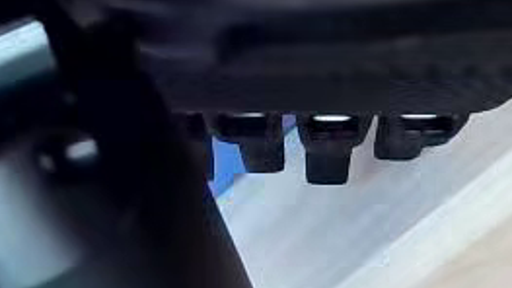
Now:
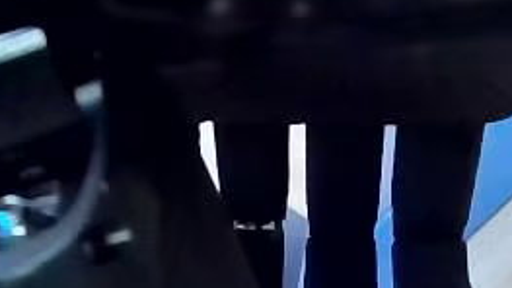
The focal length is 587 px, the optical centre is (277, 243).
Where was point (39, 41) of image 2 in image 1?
on the gripper
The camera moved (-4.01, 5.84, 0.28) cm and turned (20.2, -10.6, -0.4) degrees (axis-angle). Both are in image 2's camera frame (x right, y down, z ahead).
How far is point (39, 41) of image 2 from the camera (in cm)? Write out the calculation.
In image 1: it moves with the camera, so can't triangulate
Depth ≈ 4.8 cm
